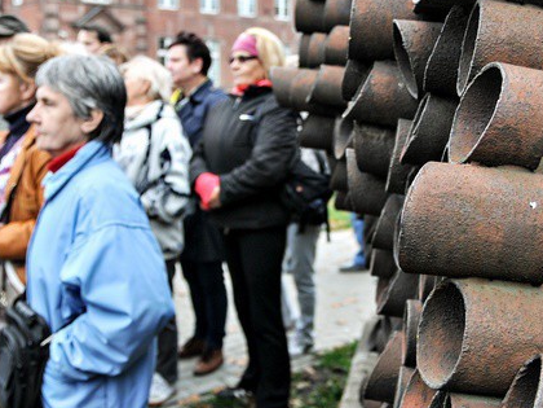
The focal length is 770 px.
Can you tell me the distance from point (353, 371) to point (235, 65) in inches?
74.0

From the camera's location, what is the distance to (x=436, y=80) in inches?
63.8

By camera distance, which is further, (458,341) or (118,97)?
(118,97)

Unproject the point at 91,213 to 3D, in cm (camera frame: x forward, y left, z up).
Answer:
(264, 60, -3)

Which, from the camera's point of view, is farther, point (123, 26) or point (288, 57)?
point (123, 26)

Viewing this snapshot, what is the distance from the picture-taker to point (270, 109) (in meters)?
4.36

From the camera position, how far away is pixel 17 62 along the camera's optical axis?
3.75 meters

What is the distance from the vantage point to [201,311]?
5.75 m

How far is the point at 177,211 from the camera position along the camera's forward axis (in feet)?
15.3

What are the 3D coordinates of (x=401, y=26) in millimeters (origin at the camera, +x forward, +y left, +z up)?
(1759, -297, 403)

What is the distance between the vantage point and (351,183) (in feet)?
8.04

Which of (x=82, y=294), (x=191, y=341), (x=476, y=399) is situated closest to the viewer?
(x=476, y=399)

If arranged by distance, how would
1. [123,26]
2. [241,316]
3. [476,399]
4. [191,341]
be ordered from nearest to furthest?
[476,399] < [241,316] < [191,341] < [123,26]

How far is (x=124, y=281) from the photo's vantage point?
2555 mm

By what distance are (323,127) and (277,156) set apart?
1058 millimetres

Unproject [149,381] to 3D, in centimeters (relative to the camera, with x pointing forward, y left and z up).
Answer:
(278, 44, -64)

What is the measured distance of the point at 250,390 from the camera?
5006mm

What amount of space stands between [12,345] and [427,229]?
193 centimetres

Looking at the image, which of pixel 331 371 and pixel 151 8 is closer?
pixel 331 371

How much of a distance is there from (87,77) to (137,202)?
0.49m

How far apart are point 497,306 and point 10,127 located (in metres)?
3.00

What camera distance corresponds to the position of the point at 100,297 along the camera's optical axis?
2531mm

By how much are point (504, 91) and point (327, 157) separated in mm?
2961
